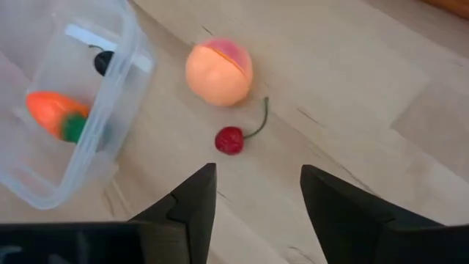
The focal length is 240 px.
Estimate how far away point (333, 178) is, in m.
0.090
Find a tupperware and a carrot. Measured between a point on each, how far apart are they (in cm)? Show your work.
Tupperware: at (111, 96), depth ≈ 17.1 cm
Carrot: at (56, 113), depth ≈ 20.8 cm
Gap across the image ≈ 6.9 cm
Depth gap = 20.8 − 17.1 = 3.7 cm
Total distance = √(gap across the image² + depth gap²) = √(6.9² + 3.7²) = 7.8 cm
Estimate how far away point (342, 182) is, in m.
0.087
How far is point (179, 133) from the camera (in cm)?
22.6
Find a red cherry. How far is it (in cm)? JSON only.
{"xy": [229, 139], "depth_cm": 19.7}
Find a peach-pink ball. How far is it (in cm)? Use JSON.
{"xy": [218, 72], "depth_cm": 17.3}
